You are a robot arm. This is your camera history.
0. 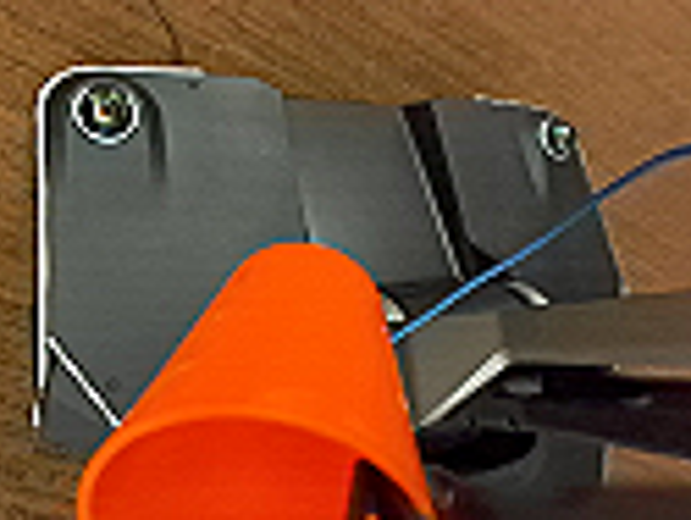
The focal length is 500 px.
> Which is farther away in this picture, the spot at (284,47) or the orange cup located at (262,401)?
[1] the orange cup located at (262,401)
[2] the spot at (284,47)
2
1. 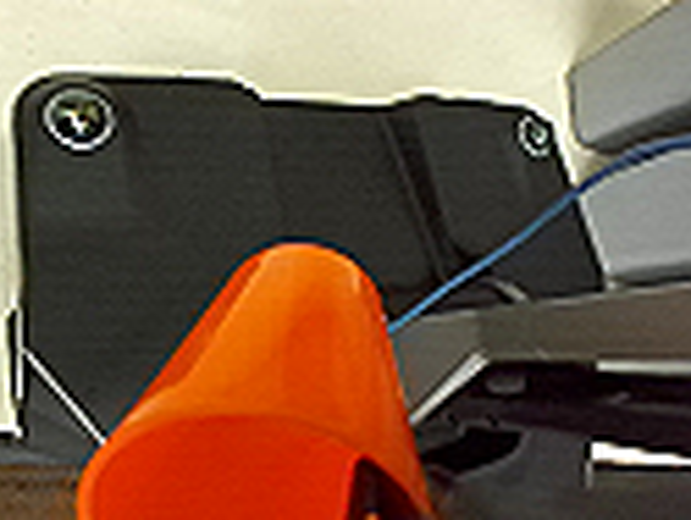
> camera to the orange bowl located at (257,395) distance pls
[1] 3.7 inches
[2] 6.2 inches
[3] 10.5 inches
1
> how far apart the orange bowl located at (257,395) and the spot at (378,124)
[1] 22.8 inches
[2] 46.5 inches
1
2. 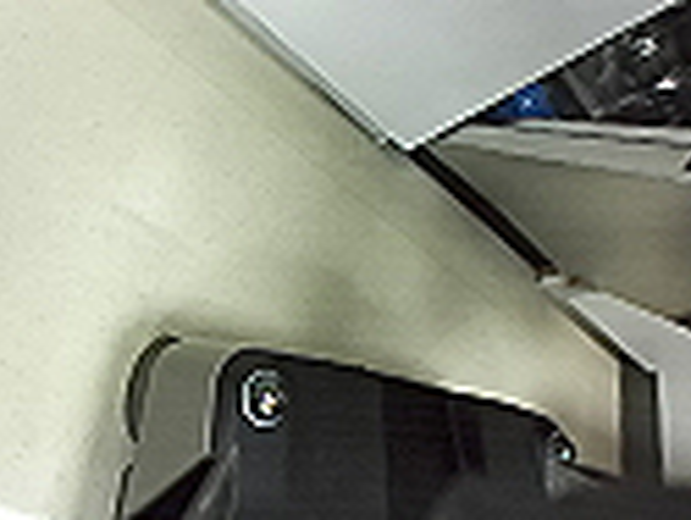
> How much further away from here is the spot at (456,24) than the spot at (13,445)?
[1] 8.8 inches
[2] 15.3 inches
1
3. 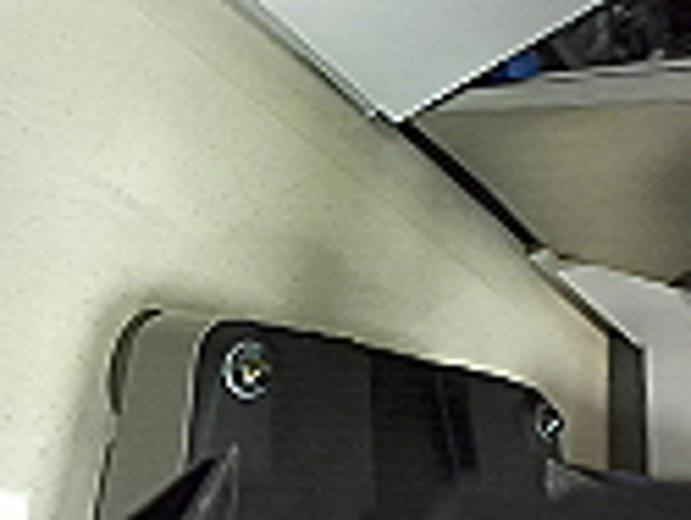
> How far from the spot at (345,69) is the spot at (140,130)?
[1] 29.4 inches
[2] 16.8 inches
2
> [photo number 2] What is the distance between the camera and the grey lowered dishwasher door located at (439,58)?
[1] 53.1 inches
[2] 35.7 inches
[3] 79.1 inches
2
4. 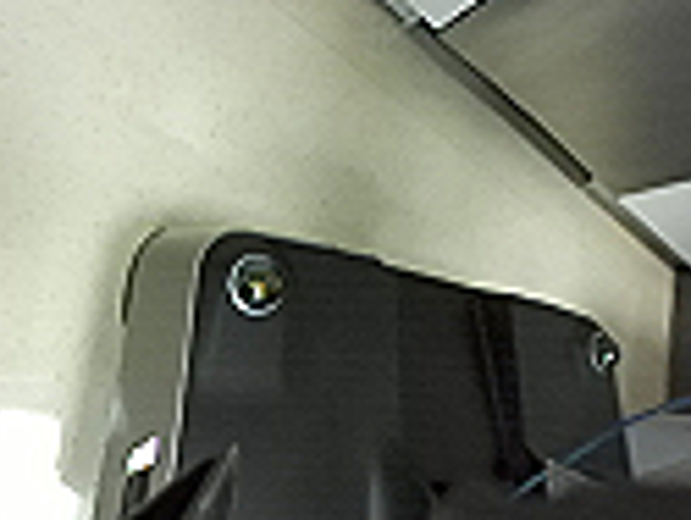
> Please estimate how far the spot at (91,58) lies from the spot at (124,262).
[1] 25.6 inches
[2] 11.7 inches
2
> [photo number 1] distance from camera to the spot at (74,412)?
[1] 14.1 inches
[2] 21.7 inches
1
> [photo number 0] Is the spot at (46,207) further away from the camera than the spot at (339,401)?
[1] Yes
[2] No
1
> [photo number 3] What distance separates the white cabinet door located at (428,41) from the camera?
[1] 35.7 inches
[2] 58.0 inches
1
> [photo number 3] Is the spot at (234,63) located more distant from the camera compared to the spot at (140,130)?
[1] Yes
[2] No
1
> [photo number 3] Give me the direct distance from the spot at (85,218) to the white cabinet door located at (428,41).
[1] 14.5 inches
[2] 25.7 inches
2
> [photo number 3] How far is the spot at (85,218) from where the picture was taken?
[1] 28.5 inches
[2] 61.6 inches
1
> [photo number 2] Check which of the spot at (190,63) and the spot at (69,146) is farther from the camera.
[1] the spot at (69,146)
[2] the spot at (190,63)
2
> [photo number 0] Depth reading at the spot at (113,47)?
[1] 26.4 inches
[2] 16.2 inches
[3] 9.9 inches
1
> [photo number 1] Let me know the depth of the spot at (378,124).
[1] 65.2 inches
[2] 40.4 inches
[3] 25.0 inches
3
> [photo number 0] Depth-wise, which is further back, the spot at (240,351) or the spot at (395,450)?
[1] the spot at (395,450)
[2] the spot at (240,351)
2
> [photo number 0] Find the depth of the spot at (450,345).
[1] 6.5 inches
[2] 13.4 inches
2
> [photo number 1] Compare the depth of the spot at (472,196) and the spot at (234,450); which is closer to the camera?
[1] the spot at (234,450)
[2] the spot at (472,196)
1
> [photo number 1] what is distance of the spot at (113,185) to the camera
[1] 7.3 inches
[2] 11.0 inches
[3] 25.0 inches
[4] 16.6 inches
4
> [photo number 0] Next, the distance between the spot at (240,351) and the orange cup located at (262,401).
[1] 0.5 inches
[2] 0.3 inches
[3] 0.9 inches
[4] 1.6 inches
3
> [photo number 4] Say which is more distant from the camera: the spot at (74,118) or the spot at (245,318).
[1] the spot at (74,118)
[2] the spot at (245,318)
1
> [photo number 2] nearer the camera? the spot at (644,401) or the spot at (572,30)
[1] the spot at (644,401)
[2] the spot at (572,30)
2
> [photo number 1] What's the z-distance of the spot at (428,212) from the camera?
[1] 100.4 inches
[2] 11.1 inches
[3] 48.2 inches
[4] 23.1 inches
4
